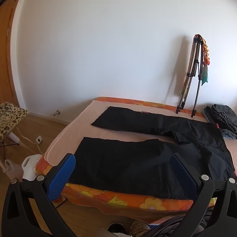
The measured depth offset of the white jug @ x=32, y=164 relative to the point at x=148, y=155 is 8.1 centimeters.
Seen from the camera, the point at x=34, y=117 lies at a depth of 120.6 centimeters.
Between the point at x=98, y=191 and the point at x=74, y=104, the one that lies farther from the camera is the point at x=74, y=104.
